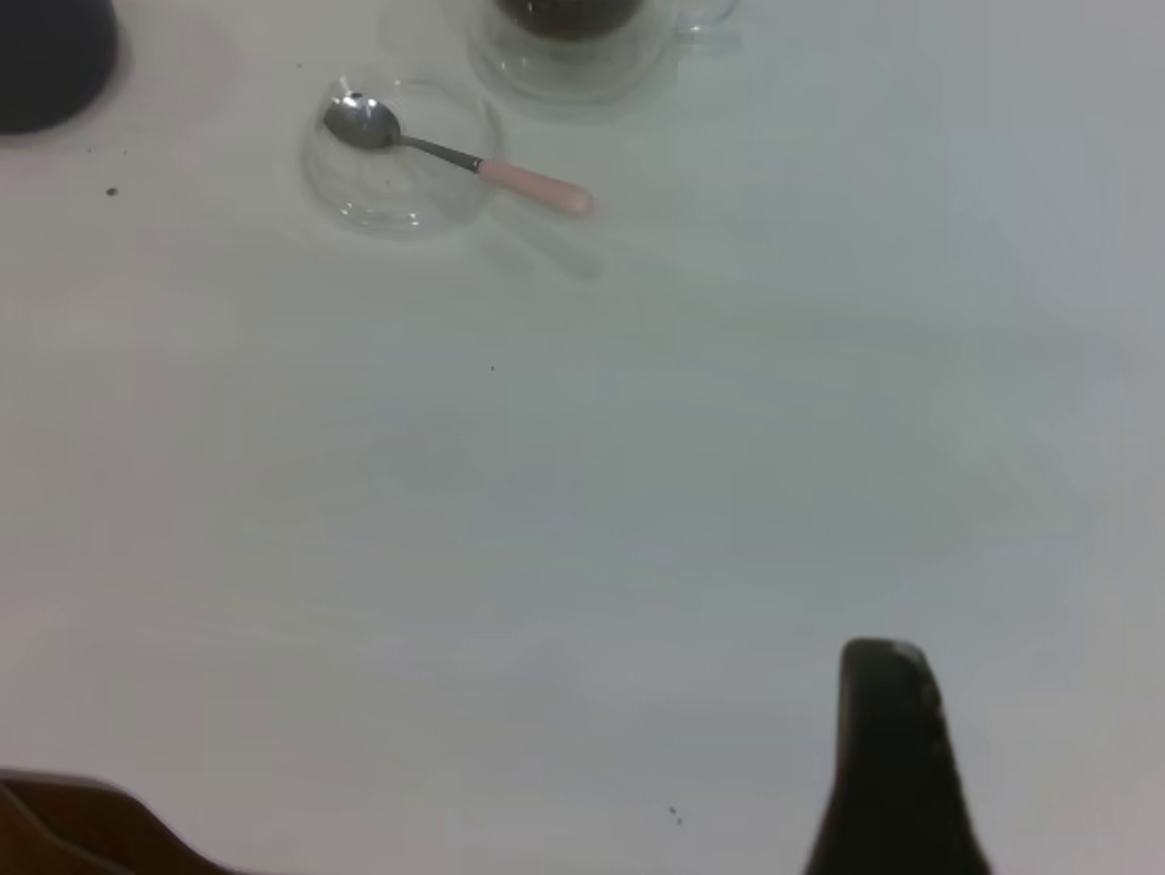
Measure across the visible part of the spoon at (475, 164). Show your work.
Physical span ≈ 12.8 cm
Edge pixels: (328, 109), (592, 208)
Span in pixels = √((592 − 328)² + (208 − 109)²) = 282 px
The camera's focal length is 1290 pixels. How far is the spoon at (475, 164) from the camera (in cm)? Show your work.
Depth = focal length × physical span ÷ span in pixels = 1290 × 12.8 ÷ 282 = 58.6 cm
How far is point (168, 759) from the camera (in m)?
0.443
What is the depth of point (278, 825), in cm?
43.4
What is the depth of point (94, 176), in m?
0.556
